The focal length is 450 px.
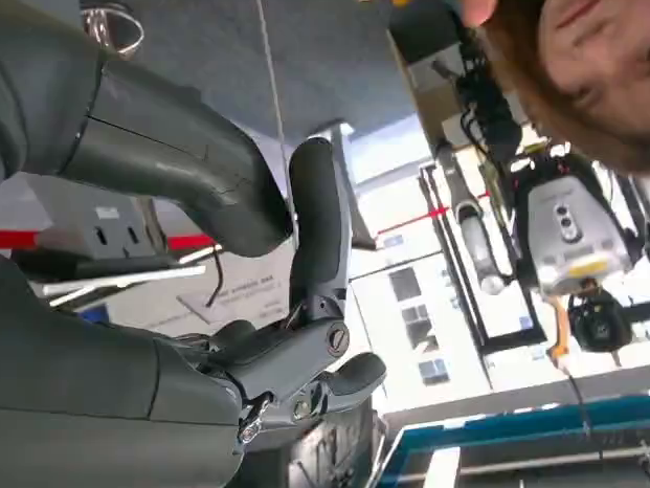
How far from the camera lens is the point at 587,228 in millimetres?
1493

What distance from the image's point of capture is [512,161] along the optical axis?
169.3 centimetres

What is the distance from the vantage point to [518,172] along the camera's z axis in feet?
5.60

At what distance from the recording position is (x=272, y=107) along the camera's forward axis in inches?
110.39

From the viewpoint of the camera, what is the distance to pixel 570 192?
152.6cm

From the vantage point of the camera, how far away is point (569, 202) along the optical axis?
59.77 inches

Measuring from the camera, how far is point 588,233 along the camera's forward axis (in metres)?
1.49

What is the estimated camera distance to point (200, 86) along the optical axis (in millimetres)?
2282
